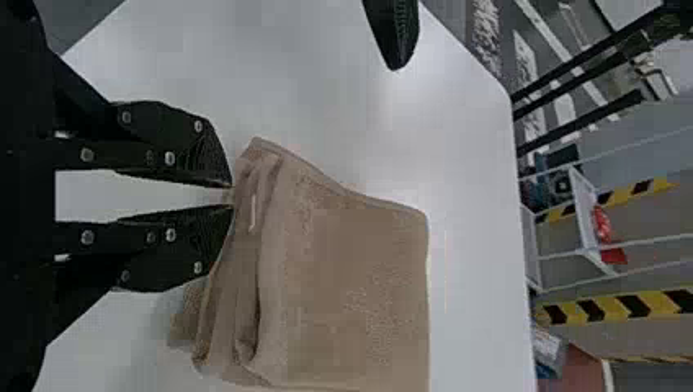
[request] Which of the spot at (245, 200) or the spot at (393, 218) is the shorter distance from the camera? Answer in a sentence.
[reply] Pretty sure it's the spot at (245, 200).
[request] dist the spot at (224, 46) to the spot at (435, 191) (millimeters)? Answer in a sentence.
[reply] That's roughly 306 mm.
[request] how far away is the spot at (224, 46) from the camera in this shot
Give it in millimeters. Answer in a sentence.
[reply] It's roughly 342 mm from the lens.
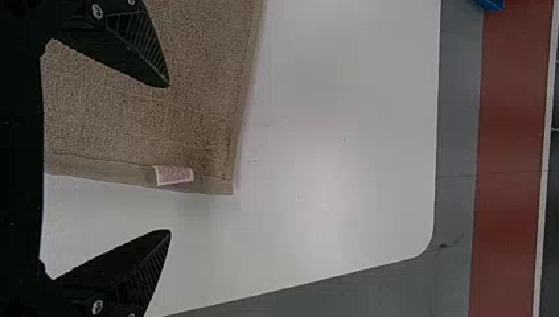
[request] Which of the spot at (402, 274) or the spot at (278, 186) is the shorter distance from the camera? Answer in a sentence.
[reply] Pretty sure it's the spot at (278, 186).
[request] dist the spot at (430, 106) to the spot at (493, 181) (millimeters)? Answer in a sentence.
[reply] That's roughly 1932 mm.
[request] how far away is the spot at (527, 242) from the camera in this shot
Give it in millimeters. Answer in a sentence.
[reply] It's roughly 2089 mm from the lens.
